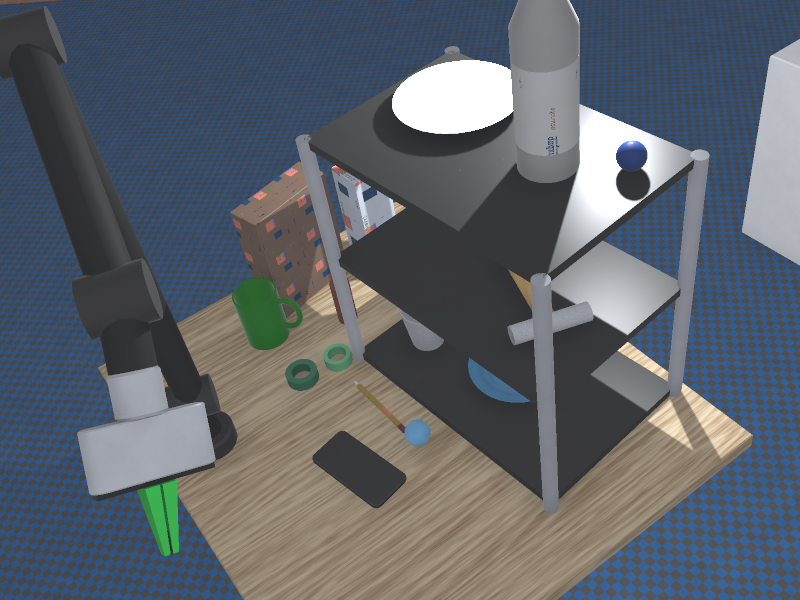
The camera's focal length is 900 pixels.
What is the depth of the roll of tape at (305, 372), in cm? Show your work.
True span ≈ 5.2 cm
Opposite edges: (287, 379), (317, 369)
Span in pixels = √((317 − 287)² + (379 − 369)²) = 32 px
Depth = focal length × true span ÷ span in pixels = 900 × 5.2 ÷ 32 = 146.2 cm
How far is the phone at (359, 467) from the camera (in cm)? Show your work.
True span ≈ 6.8 cm
Opposite edges: (346, 486), (372, 451)
Span in pixels = √((372 − 346)² + (486 − 451)²) = 44 px
Depth = focal length × true span ÷ span in pixels = 900 × 6.8 ÷ 44 = 139.1 cm
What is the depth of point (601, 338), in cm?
117.6
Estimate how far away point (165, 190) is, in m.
3.574
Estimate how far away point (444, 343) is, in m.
1.502
